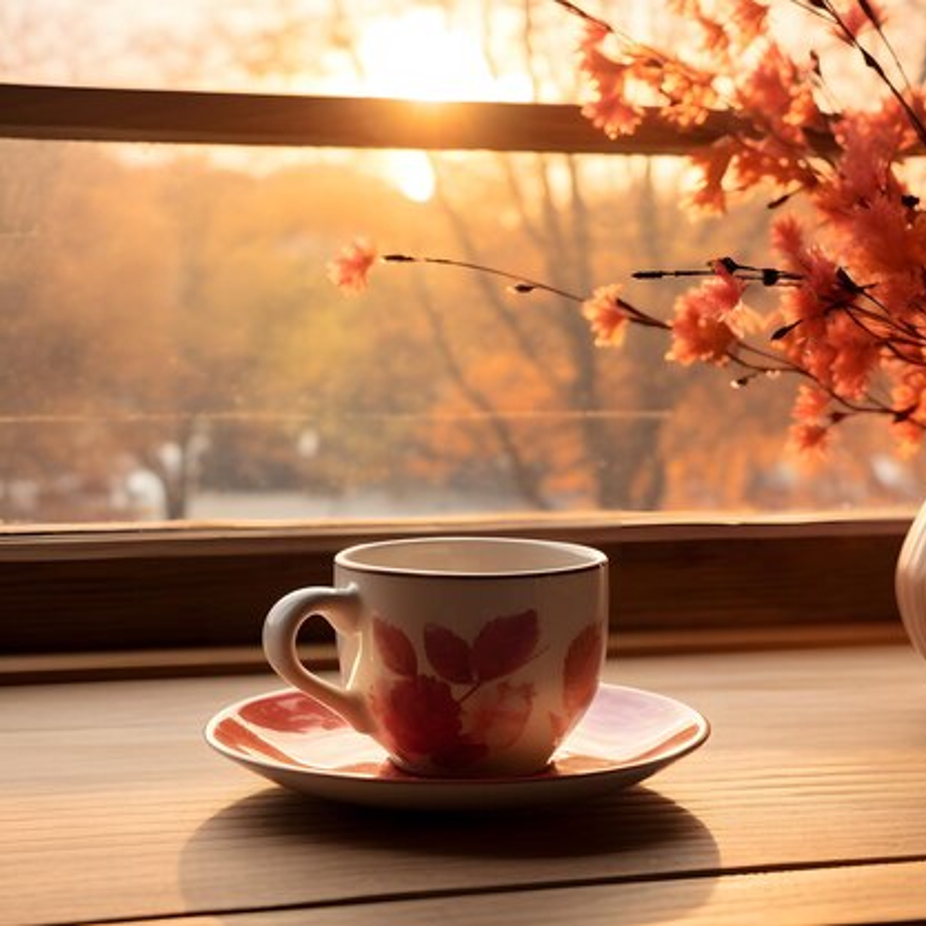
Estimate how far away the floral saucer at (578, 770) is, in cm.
76.0
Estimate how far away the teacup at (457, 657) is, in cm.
71.3
